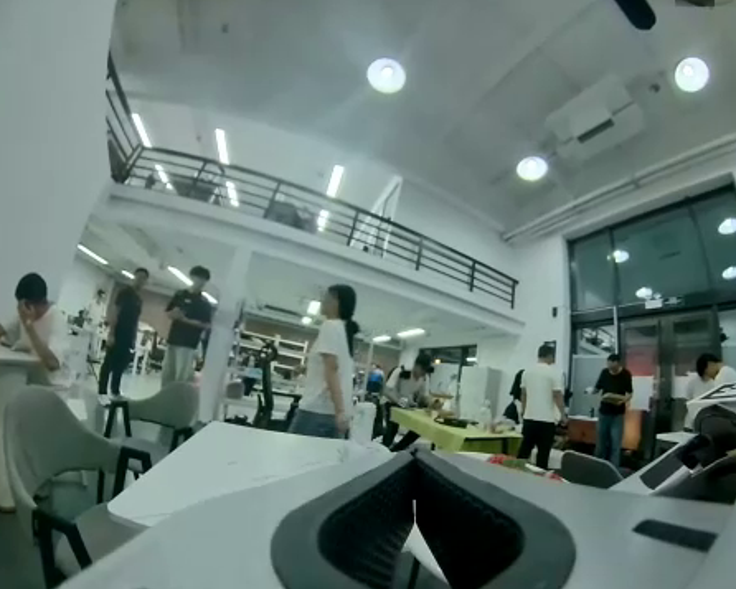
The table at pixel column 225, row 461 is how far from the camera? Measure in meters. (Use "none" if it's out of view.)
0.55 m
